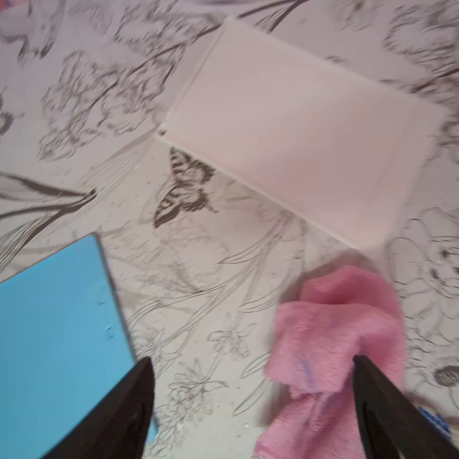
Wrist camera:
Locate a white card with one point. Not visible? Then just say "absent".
(297, 147)

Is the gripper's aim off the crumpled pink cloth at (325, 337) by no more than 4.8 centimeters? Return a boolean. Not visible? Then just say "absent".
false

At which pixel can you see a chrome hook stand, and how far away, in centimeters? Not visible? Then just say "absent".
absent

